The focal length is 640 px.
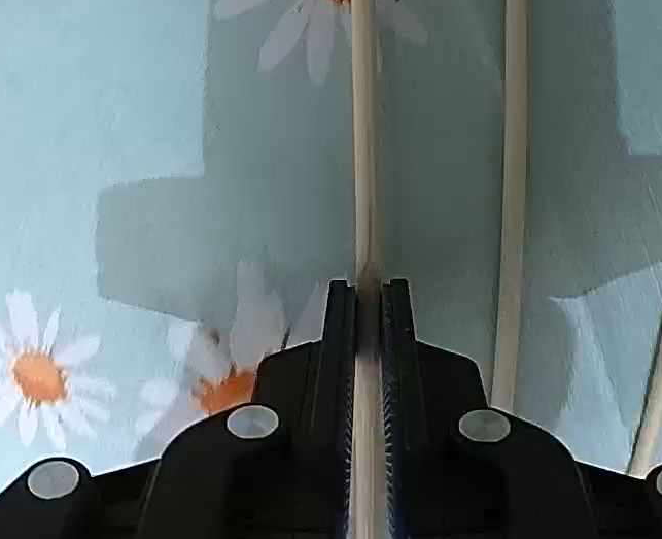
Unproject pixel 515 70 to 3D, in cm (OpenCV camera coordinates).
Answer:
(4.2, -4.4, 13.4)

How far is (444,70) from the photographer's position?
0.133 m

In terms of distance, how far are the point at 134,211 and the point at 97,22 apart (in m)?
0.043

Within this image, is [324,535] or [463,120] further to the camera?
[463,120]

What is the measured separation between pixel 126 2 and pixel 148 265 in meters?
0.058

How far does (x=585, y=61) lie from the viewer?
0.441ft

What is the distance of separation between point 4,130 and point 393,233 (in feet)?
0.298

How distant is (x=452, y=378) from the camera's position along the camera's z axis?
3.76 inches

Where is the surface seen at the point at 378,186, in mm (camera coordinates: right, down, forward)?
(10, -18, 134)

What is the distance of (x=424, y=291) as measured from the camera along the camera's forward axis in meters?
0.137

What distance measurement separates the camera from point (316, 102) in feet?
0.434

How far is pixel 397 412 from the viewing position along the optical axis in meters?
0.089

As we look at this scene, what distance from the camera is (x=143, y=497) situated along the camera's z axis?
0.080 meters

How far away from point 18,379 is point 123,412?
1.04 inches

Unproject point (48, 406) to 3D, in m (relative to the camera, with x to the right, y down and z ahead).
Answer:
(-0.065, 0.034, 0.135)

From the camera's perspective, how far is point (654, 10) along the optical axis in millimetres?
134

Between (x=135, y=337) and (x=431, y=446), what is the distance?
0.076 metres

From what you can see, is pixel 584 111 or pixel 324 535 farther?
pixel 584 111

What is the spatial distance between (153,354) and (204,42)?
6.9 cm

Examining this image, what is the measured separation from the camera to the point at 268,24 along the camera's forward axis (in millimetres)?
130
